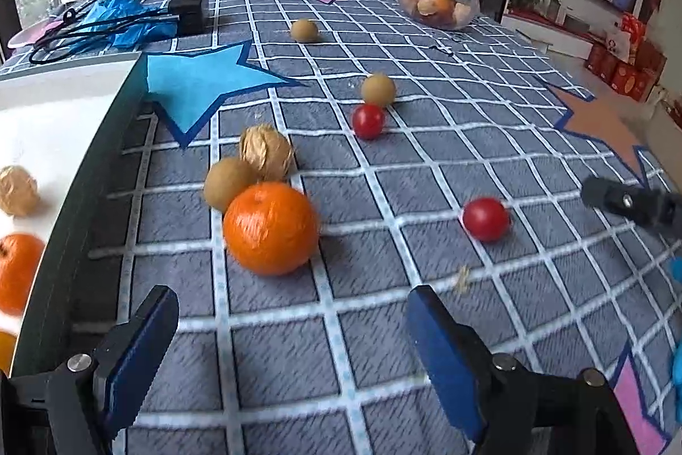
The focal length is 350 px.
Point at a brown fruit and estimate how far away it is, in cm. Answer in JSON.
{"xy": [227, 182], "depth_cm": 15.5}
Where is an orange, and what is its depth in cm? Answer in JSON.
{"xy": [270, 229], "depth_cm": 12.8}
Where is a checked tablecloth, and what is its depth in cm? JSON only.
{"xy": [300, 380], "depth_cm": 11.6}
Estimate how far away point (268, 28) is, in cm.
35.6
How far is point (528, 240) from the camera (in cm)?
16.3
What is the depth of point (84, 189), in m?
0.143
